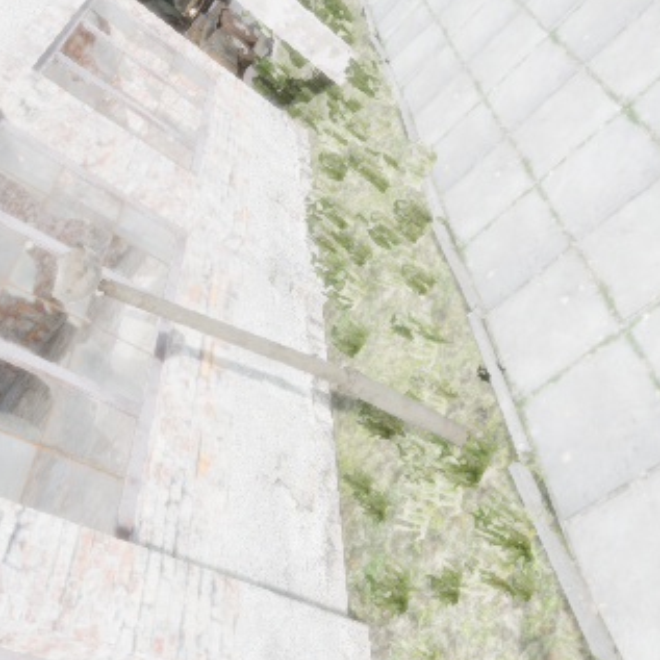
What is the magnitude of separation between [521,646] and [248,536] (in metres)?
2.10

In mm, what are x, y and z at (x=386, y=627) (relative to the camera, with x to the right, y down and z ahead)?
(427, 2156, 5218)

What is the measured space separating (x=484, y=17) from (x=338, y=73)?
359 cm

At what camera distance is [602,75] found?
6.06m

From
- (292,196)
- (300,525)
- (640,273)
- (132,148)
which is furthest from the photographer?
(292,196)

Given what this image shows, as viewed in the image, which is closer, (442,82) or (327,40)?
(442,82)

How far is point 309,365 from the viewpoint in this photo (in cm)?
442

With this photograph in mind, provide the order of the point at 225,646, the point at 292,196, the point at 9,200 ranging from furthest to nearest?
the point at 9,200, the point at 292,196, the point at 225,646

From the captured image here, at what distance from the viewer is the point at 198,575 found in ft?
15.0

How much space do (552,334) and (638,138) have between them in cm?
184

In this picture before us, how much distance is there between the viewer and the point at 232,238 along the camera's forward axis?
753 centimetres

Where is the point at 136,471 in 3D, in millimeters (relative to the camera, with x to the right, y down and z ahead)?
(-1418, 1004, 5122)

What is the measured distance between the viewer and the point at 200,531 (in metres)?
5.06

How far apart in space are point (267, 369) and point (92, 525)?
2.57m

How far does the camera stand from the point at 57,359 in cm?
1282

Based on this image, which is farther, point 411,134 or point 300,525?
point 411,134

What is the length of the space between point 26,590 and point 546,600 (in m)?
3.01

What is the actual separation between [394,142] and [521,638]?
636 cm

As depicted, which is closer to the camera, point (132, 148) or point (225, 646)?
point (225, 646)

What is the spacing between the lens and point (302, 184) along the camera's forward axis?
33.3 feet

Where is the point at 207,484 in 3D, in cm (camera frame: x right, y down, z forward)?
(-94, 115, 536)

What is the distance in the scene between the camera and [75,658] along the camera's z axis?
4023 millimetres

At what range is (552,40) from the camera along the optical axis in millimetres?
6986
